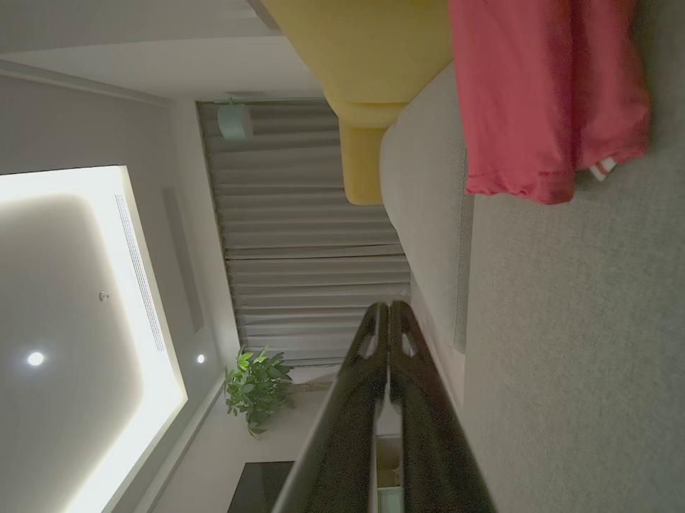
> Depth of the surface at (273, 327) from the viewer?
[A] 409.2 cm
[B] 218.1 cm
[A] 409.2 cm
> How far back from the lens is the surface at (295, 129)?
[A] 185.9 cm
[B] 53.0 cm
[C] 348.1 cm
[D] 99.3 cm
[C] 348.1 cm
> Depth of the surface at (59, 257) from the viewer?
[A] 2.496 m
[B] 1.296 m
[A] 2.496 m
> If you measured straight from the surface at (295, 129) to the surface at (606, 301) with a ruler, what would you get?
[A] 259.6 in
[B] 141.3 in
[B] 141.3 in
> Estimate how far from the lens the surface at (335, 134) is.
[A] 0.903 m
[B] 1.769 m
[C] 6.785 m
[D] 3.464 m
[D] 3.464 m
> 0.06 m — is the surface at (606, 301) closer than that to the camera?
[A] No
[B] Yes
[A] No
